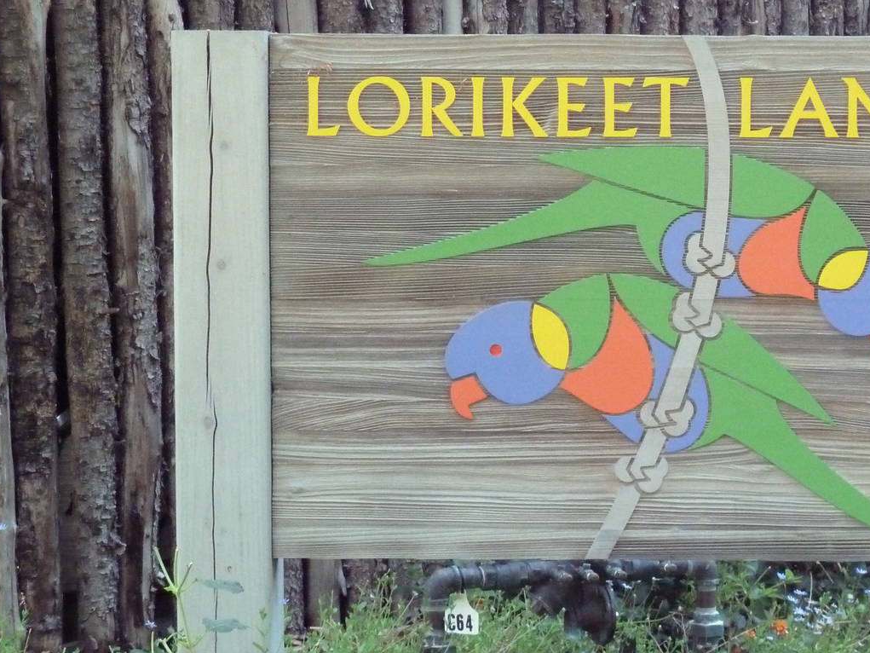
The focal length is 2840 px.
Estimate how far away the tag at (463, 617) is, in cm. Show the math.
Opposite edges: (462, 593), (462, 636)
True size ≈ 7.3 cm
Size in the image = 636 − 593 = 43 px
Distance from the camera = focal length × true size ÷ size in the image = 2840 × 7.3 ÷ 43 = 482.1 cm
